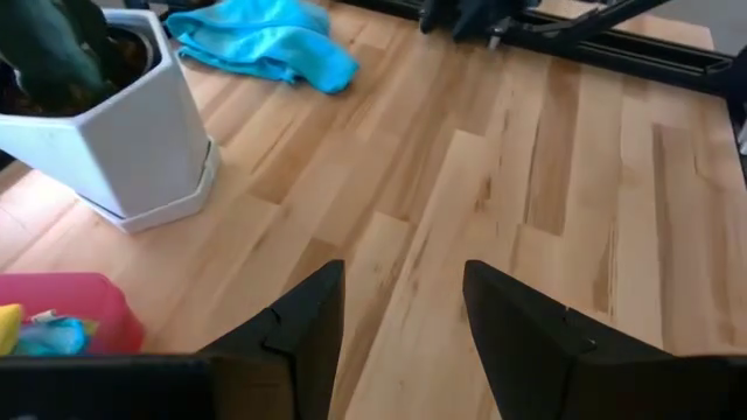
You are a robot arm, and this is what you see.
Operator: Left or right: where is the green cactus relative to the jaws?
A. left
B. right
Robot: A
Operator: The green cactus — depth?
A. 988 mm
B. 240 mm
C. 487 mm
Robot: B
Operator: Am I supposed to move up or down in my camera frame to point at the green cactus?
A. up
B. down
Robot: A
